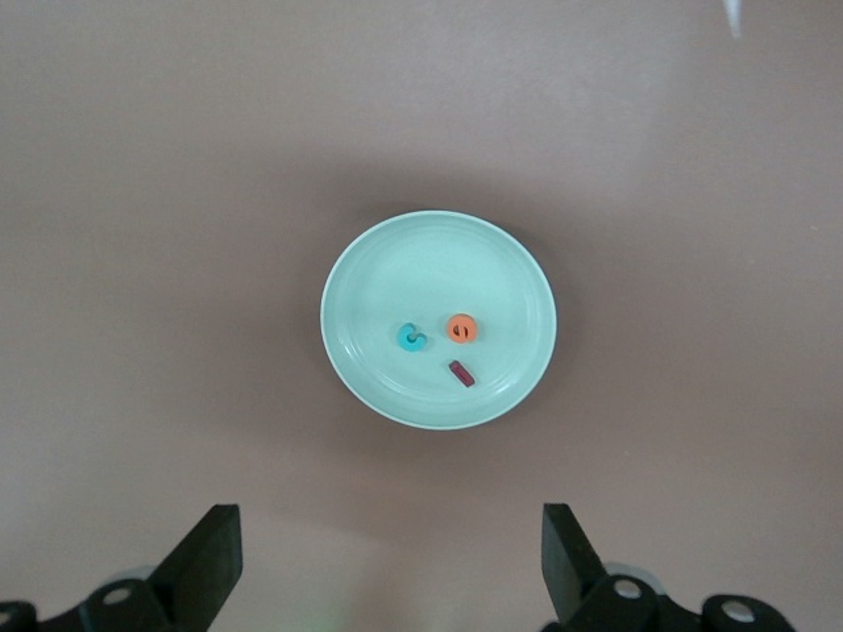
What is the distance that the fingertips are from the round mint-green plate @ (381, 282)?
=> Around 0.292 m to the round mint-green plate @ (381, 282).
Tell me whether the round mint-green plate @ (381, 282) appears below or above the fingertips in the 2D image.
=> The round mint-green plate @ (381, 282) appears above the fingertips in the 2D image.
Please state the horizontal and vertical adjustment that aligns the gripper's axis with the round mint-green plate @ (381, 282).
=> Aligning the claw with the round mint-green plate @ (381, 282) in the gripper frame takes 0.028 m to the left and 0.072 m up.
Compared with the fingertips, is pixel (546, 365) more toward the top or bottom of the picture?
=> Pixel (546, 365) is nearer the top of the picture than the fingertips.
